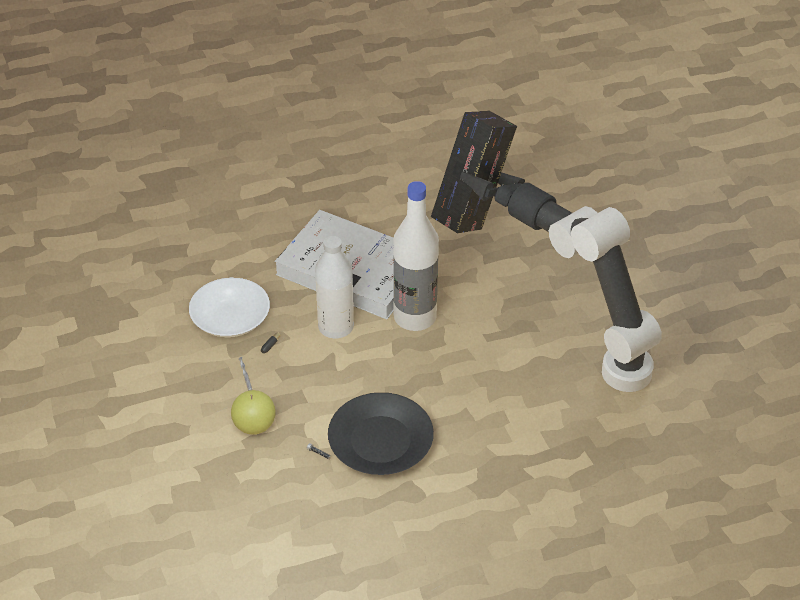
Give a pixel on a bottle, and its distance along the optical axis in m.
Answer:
[415,265], 2.496 m

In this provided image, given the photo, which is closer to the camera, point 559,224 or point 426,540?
point 426,540

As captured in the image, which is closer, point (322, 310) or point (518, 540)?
point (518, 540)

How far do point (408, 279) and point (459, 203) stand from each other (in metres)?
0.196

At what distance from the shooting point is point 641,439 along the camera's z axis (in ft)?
8.011

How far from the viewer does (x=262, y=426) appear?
7.915 feet

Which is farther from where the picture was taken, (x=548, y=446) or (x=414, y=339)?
(x=414, y=339)

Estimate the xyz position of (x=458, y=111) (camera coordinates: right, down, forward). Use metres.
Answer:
(0.119, -0.385, 3.038)

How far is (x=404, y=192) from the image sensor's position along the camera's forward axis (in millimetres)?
2865

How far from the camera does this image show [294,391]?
2512 millimetres

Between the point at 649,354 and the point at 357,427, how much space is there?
0.513 m

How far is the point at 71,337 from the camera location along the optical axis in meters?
2.598

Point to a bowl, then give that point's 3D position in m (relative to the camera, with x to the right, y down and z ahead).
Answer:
(229, 307), at (-0.303, 0.013, 2.644)

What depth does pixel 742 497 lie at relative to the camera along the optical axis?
2360 mm

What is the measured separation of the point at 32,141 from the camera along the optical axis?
116.88 inches

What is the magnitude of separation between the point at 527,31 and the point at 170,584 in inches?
60.81

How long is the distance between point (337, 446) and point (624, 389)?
49.6cm

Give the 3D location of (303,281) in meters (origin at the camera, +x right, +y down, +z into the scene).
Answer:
(-0.174, -0.033, 2.681)

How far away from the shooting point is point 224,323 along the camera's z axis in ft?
8.584
